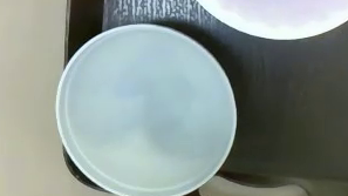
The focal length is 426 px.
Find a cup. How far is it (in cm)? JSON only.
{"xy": [145, 110], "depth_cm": 31.2}
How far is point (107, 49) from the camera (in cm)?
26.3
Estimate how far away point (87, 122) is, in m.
0.280
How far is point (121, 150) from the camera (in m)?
0.292
